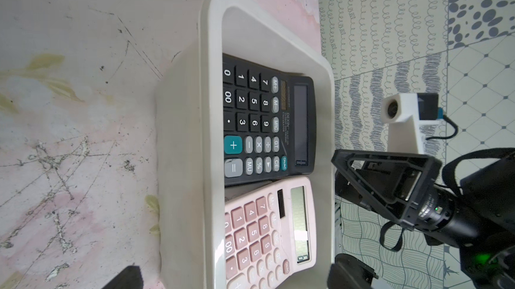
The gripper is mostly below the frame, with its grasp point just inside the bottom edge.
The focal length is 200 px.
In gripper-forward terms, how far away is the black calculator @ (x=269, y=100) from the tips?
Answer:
Approx. 17.2cm.
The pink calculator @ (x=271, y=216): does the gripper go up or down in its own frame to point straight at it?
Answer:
Down.
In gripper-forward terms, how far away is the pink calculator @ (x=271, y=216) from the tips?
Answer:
Approx. 13.7cm.
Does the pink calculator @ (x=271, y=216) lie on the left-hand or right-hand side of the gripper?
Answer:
Right.
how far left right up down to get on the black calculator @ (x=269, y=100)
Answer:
Right: 3.9cm, up: 4.6cm.
